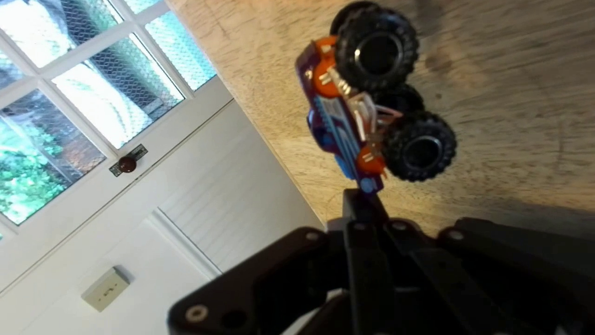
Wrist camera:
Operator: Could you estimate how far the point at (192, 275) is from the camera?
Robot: around 122.5 cm
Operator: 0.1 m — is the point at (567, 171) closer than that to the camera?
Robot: no
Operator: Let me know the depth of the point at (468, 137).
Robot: around 18.5 cm
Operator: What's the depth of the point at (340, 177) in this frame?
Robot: around 29.2 cm
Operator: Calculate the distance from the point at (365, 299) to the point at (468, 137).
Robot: around 13.8 cm
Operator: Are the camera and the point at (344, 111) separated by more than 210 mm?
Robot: no
